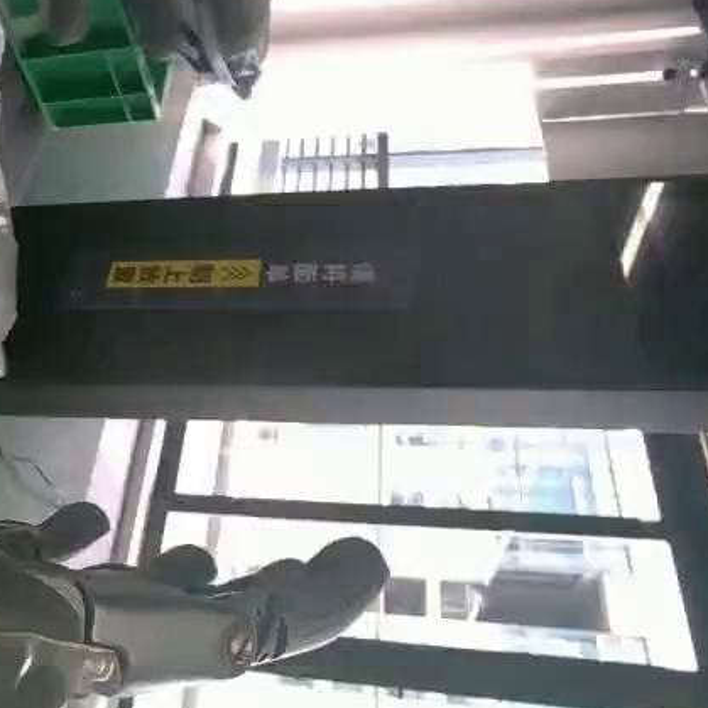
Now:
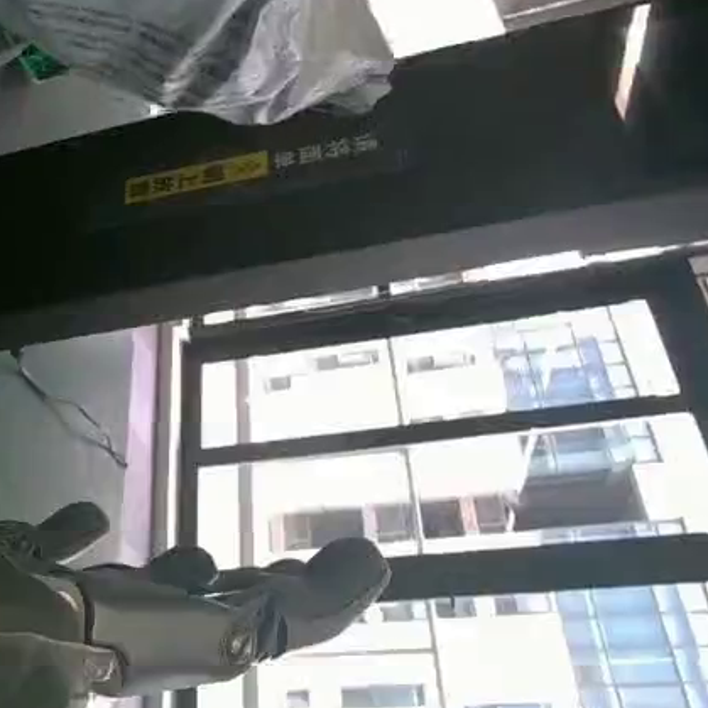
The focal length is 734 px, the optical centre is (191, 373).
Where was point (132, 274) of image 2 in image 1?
[100, 365]
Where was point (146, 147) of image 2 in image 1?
[135, 229]
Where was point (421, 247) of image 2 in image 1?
[410, 396]
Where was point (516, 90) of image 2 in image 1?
[524, 247]
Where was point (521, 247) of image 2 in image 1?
[503, 413]
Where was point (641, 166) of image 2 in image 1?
[639, 356]
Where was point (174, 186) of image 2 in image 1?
[160, 279]
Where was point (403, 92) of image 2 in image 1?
[408, 221]
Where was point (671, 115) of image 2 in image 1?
[678, 307]
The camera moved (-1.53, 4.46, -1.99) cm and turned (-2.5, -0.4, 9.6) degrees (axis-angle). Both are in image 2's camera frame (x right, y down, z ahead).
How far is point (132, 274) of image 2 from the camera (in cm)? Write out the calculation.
Same point in image 1: (100, 365)
Lens distortion: small
With the camera's turn undone = (100, 365) rotated by (2.5, 0.4, -9.6) degrees = (102, 348)
Shift in y = 348 - 274 = 74 px
Pixels from centre = 348 - 373 = -25 px
Depth = (focal length * move down - pixels from centre * move ahead) / shift = (734 * 4.46 - (-25) * (-1.99)) / 74 = (3273.64 - 49.75) / 74 = 3223.89 / 74 = 43.6 cm
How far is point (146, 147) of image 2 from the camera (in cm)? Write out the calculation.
Same point in image 1: (135, 229)
Lens distortion: small
With the camera's turn undone = (135, 229) rotated by (2.5, 0.4, -9.6) degrees = (114, 207)
Shift in y = 207 - 147 = 60 px
Pixels from centre = 207 - 373 = -166 px
Depth = (focal length * move down - pixels from centre * move ahead) / shift = (734 * 4.46 - (-166) * (-1.99)) / 60 = (3273.64 - 330.34) / 60 = 2943.3 / 60 = 49.1 cm
